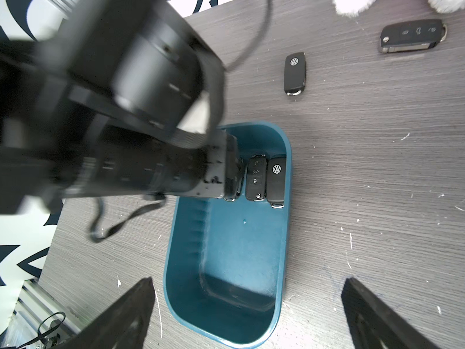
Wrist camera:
[INFO] lateral move to align with the car key at [420, 34]: Right: 8.3 in
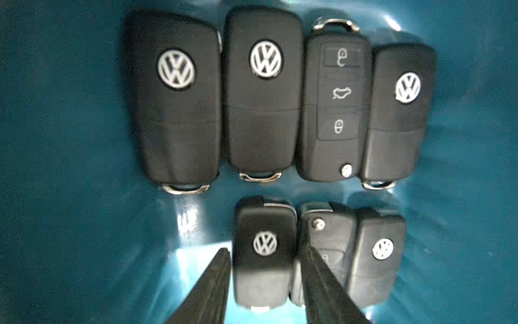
[INFO] lateral move to align with the black car key at [173, 44]: Left: 1.3 in
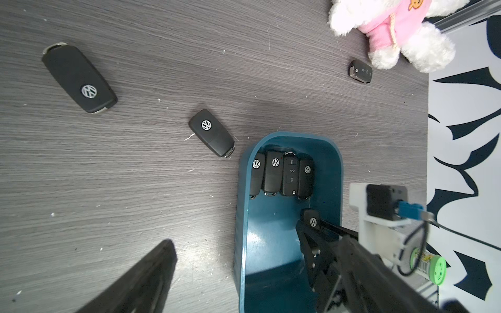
[INFO] lateral move to align with the car key at [73, 72]: Left: 7.3 in
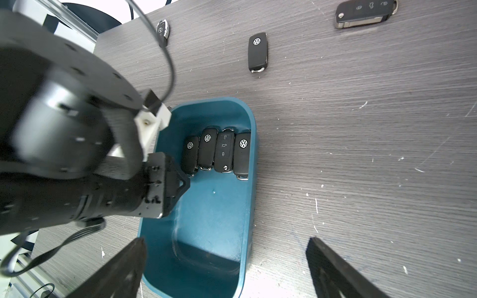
[INFO] lateral move to align with the car key at [209, 133]: Left: 1.5 in
